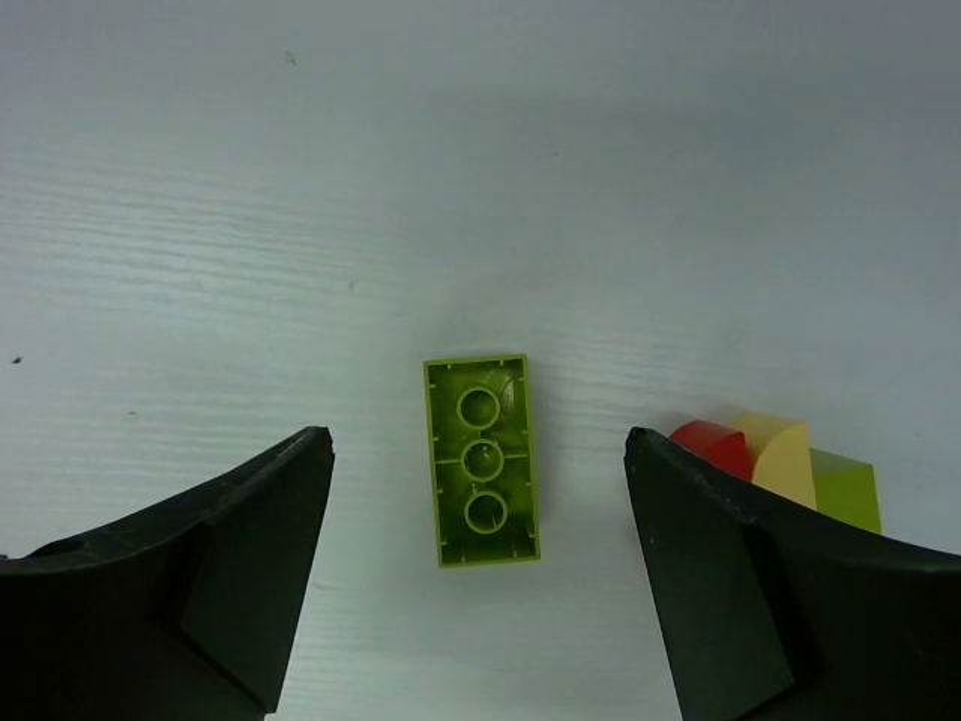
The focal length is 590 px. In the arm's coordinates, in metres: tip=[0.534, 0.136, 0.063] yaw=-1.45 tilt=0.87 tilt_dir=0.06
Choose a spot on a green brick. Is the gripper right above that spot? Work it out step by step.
Green brick: pixel (478, 397)
Where the gripper would land: (471, 427)
Offset right in the image: about 0.002 m
Offset up in the image: about 0.009 m
Image right, in the arm's axes = (cos(yaw), sin(yaw)) = (cos(-1.45), sin(-1.45)) = (0.121, -0.993)
Image up, in the arm's axes = (-sin(yaw), cos(yaw)) = (0.993, 0.121)
Move = offset right * image right + offset up * image up = 0.002 * (0.121, -0.993) + 0.009 * (0.993, 0.121) = (0.009, -0.001) m
Target = tip + move = (0.534, 0.136) + (0.009, -0.001) = (0.543, 0.135) m
Distance to move = sqrt(0.009^2 + (-0.001)^2) = 0.009 m
Lined up (within 0.02 m)? 0.009 < 0.02, so yes
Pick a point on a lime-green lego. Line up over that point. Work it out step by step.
Lime-green lego: pixel (846, 488)
Where the gripper would land: (471, 427)
Offset right in the image: about 0.113 m
Offset up in the image: about -0.020 m
Image right, in the arm's axes = (cos(yaw), sin(yaw)) = (cos(-1.45), sin(-1.45)) = (0.121, -0.993)
Image up, in the arm's axes = (-sin(yaw), cos(yaw)) = (0.993, 0.121)
Move = offset right * image right + offset up * image up = 0.113 * (0.121, -0.993) + (-0.020) * (0.993, 0.121) = (-0.006, -0.115) m
Target = tip + move = (0.534, 0.136) + (-0.006, -0.115) = (0.528, 0.021) m
Distance to move = sqrt((-0.006)^2 + (-0.115)^2) = 0.115 m
Lined up already (within 0.02 m)? 0.115 >= 0.02, so no
